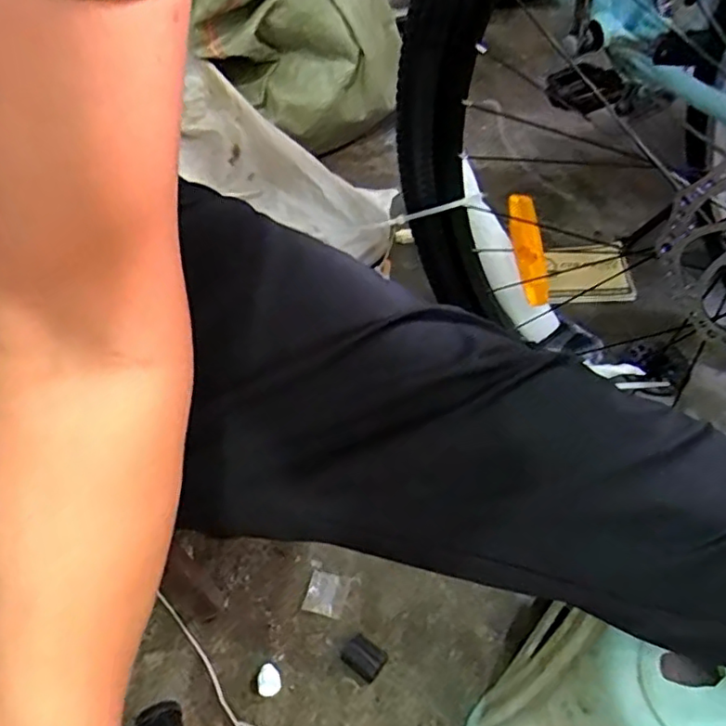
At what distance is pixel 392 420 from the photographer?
291mm

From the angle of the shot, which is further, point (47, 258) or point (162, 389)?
point (162, 389)

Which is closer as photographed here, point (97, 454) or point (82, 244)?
point (82, 244)

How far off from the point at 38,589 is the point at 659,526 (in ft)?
0.882

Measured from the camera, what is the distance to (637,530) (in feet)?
0.938

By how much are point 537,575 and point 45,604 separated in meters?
0.226

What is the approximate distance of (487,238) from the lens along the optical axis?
597 mm

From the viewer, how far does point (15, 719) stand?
0.236 metres

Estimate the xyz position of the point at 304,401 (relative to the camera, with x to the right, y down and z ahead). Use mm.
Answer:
(-29, 19, 298)

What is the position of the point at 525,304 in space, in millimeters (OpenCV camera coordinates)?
(157, -57, 583)

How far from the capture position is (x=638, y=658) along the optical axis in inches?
13.32

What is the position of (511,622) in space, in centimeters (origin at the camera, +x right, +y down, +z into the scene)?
(13.8, 24.2, 56.5)

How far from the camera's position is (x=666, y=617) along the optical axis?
300 mm

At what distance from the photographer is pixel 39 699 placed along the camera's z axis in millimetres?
233

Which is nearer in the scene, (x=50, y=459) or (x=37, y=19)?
(x=37, y=19)

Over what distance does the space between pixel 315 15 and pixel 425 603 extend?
782 millimetres

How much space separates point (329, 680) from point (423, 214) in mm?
435

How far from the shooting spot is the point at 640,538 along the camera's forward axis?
28.6 centimetres

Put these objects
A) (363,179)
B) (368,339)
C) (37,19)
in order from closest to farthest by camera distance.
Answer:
(37,19) → (368,339) → (363,179)

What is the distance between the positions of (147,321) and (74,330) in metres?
0.026

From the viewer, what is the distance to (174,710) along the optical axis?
0.443 meters

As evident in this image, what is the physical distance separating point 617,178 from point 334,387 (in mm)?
810

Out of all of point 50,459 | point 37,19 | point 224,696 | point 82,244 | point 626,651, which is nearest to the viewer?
point 37,19
